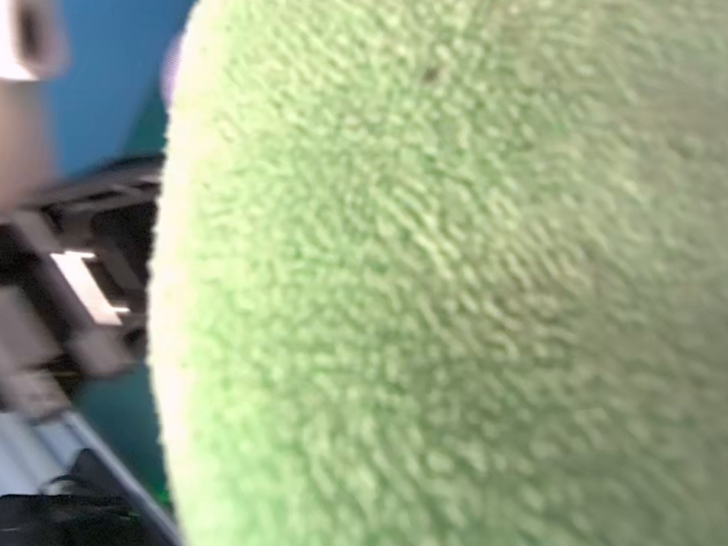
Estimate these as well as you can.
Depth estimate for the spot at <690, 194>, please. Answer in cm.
~5.3 centimetres

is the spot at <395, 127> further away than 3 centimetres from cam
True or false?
True

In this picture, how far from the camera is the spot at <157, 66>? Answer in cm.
~69.9 centimetres

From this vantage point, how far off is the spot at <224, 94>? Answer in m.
~0.058 metres

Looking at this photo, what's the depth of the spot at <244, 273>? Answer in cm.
~5.6 centimetres

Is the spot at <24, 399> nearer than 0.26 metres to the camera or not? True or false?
True

